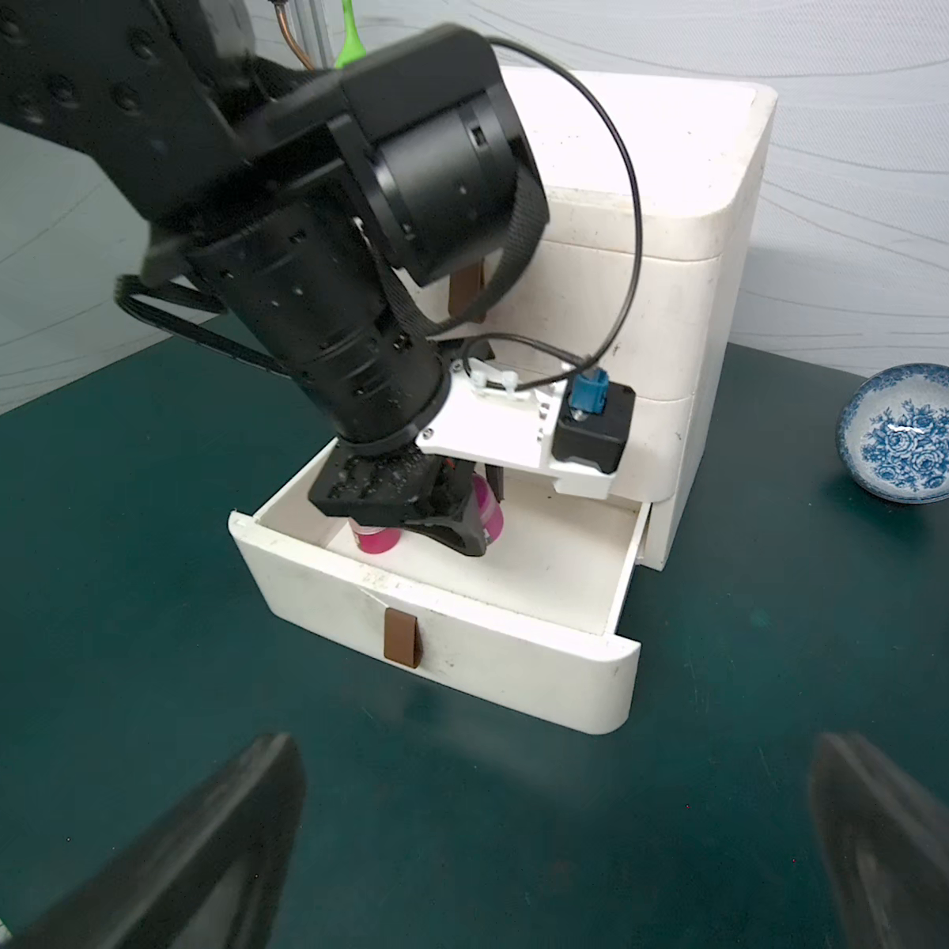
the magenta paint can near column 489, row 508 horizontal side vs hand:
left
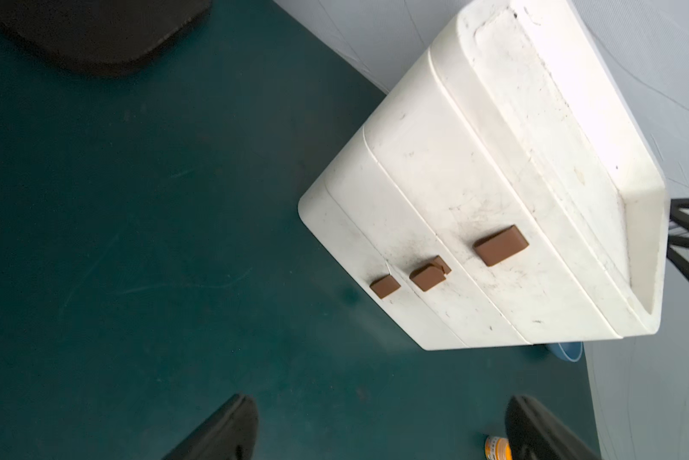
the orange cans horizontal side vs hand:
right
